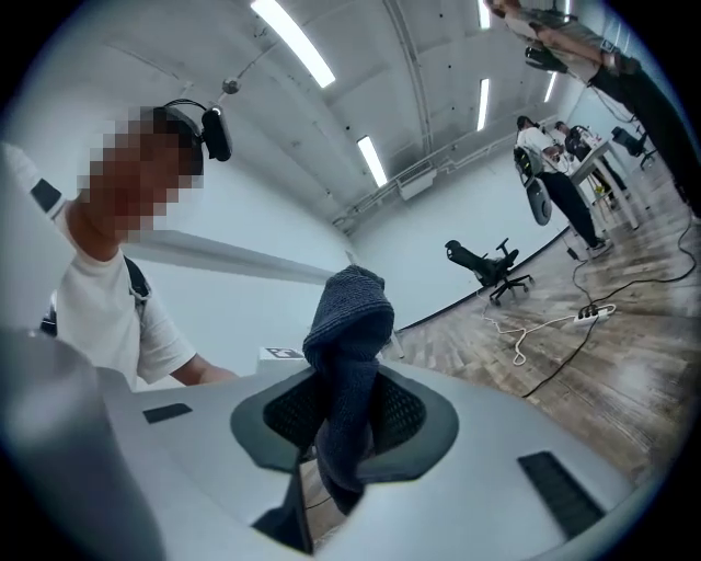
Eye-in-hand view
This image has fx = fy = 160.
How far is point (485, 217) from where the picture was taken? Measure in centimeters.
289.4 cm from the camera.

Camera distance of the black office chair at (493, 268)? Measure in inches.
The black office chair at (493, 268) sits about 65.9 in away.

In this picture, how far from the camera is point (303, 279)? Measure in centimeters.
Around 204.9 cm.

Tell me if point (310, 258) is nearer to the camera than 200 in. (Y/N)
Y

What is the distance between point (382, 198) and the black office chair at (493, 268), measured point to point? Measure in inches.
About 115.8 in, straight-line.

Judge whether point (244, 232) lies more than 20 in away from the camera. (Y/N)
Y

